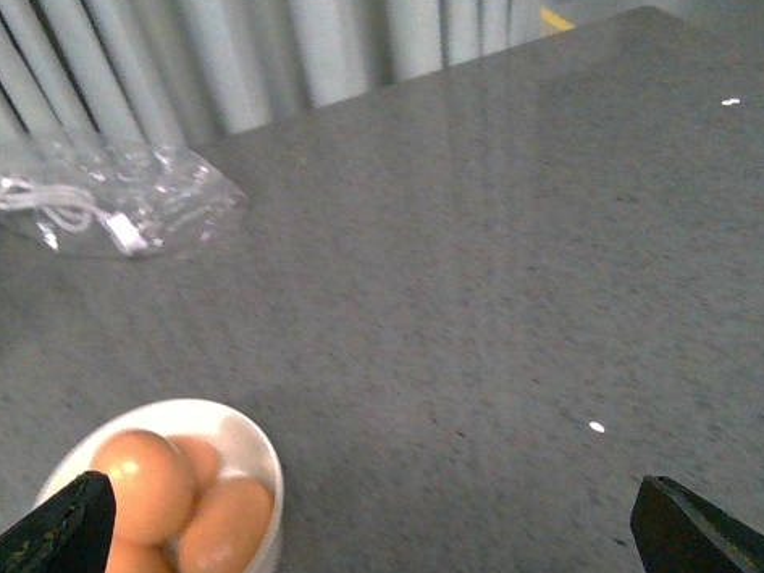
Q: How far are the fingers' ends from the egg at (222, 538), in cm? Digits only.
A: 18
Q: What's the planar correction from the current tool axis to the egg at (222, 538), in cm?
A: 4 to the left and 13 down
